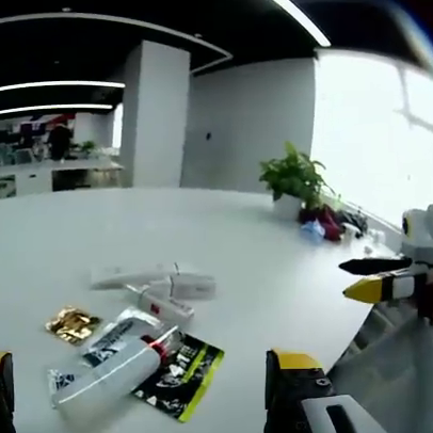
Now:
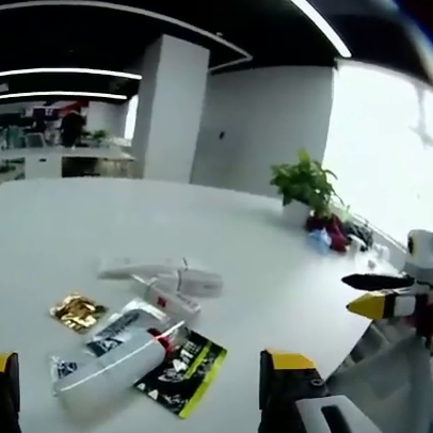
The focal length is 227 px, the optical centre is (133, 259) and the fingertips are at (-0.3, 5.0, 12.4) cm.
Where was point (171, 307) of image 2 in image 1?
[164, 313]
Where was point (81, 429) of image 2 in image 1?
out of view
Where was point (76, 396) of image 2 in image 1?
[74, 407]
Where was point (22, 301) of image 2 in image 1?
[18, 317]
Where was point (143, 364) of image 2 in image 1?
[139, 371]
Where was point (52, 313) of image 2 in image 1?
[48, 327]
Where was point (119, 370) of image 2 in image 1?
[114, 379]
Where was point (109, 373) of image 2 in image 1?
[105, 383]
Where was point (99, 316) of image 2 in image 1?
[94, 327]
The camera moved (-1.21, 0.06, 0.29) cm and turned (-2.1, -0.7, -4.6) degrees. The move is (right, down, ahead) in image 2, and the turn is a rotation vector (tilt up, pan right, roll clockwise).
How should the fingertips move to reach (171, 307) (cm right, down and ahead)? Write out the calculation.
Match in image 1: (164, 313)
Lens distortion: small
With the camera's turn undone = (164, 313) rotated by (2.1, 0.7, 4.6) degrees = (162, 307)
Disparity in x = 162 - 171 = -9 px, too small to triangulate
Estimated depth ~ 32.3 cm
Right of the camera ~ 5.5 cm
Down from the camera ~ 7.1 cm
From the fingertips = (right, down, depth) - fingertips = (5.5, 7.1, 32.3) - (-0.3, 5.0, 12.4) = (5.8, 2.1, 19.9) cm
Is that point where the fingertips would close? no
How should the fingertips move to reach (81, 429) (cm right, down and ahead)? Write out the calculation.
Match in image 1: out of view, so can't triangulate
Estimated depth ~ 17.0 cm
Right of the camera ~ -5.1 cm
Down from the camera ~ 16.6 cm
From the fingertips = (right, down, depth) - fingertips = (-5.1, 16.6, 17.0) - (-0.3, 5.0, 12.4) = (-4.8, 11.6, 4.6) cm
Is that point where the fingertips would close? no
